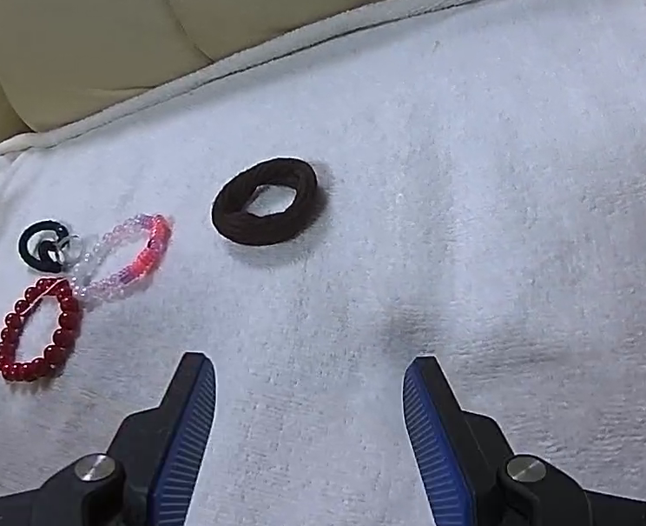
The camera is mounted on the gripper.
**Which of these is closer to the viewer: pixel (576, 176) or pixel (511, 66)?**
pixel (576, 176)

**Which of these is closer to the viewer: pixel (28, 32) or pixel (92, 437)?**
pixel (92, 437)

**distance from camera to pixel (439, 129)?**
approx. 219 mm

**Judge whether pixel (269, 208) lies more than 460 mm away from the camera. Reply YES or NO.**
NO

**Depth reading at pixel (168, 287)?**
approx. 231 mm

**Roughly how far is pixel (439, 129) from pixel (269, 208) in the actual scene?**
approx. 81 mm

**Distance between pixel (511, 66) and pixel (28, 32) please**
approx. 375 mm

